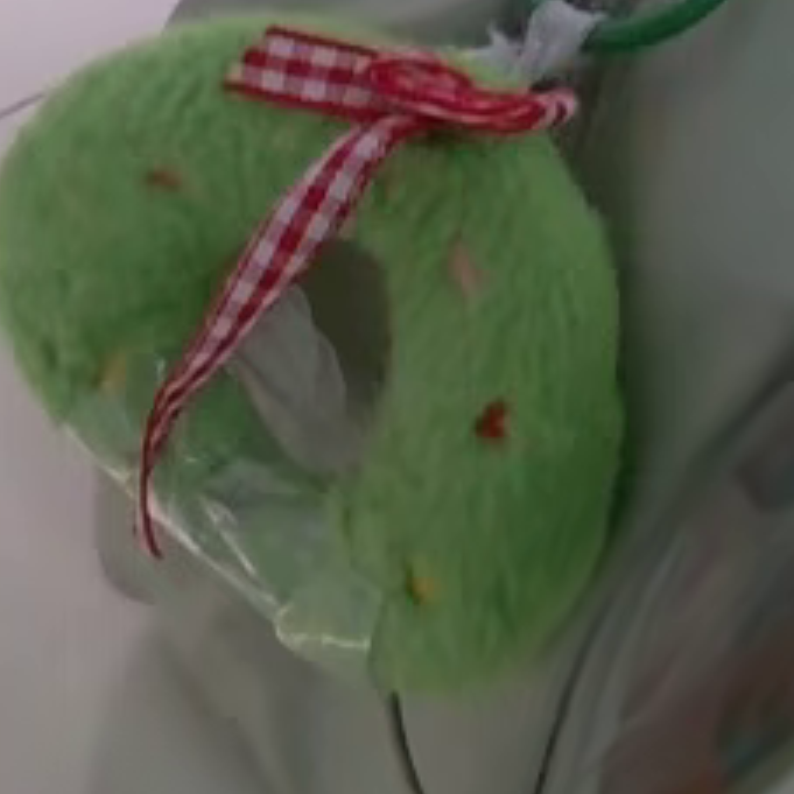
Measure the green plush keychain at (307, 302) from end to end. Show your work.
True span ≈ 6.1 cm
Endpoints: (307, 29), (307, 638)
Span in the image = 638 - 29 = 609 px
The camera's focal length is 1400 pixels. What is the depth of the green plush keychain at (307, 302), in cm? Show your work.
Depth = focal length · true span / span in the image = 1400 · 6.1 / 609 = 14.0 cm
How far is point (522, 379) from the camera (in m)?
0.121
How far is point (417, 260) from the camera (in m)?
0.125
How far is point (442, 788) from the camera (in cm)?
15.9
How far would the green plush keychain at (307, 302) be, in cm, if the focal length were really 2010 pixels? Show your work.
Depth = focal length · true span / span in the image = 2010 · 6.1 / 609 = 20.1 cm
